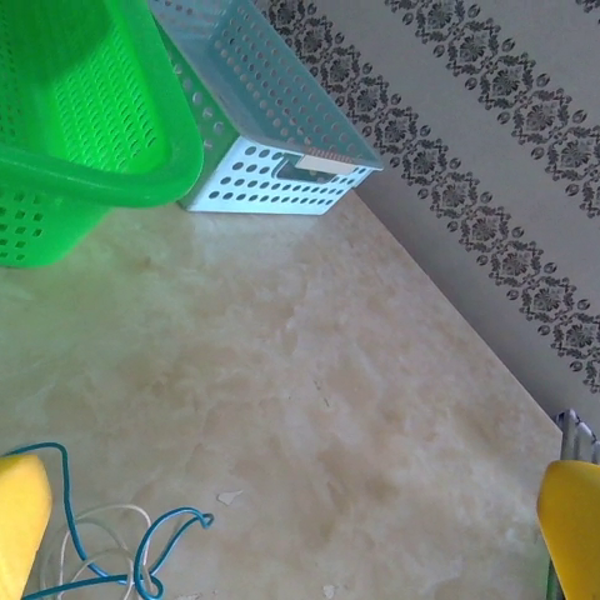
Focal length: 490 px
<question>How much higher or lower than the tool line is the green basket near (45, 118), as seen by the wrist camera in centimeters? Round it. Just the number. Positive means up.</question>
<answer>4</answer>
<question>how far ahead of the gripper tips is the green basket near (45, 118) along its axis
Measure in centimeters. Round it. Just the number.</question>
<answer>28</answer>
<question>The green basket near (45, 118), relative to the gripper: left side or right side?</question>
<answer>left</answer>
<question>What is the distance between the camera and the blue basket near (285, 153) in centimeters? Round it. Just the number.</question>
<answer>36</answer>
